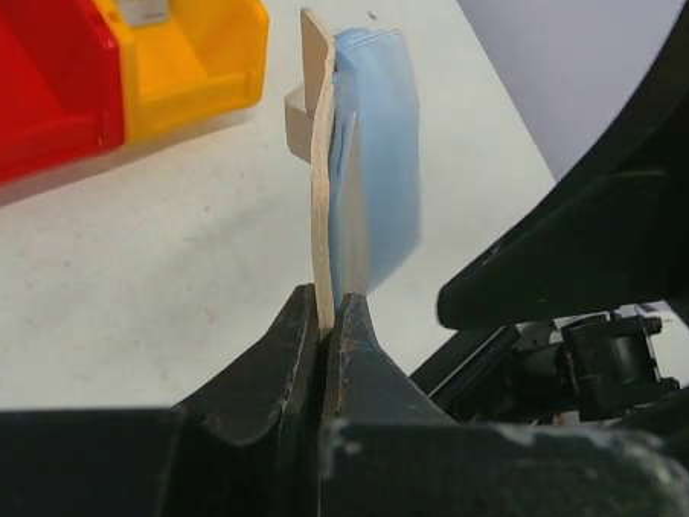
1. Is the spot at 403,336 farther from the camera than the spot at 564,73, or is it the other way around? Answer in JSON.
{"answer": "spot at 564,73"}
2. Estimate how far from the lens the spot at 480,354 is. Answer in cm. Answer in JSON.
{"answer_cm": 55.3}
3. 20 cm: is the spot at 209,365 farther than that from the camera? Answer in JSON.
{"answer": true}
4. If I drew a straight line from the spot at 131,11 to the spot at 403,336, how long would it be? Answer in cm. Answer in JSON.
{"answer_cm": 32.9}
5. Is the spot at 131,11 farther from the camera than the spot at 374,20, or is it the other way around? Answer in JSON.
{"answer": "spot at 374,20"}
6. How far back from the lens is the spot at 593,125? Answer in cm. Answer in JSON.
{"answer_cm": 73.7}
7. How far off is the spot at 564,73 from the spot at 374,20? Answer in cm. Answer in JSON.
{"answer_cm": 26.8}
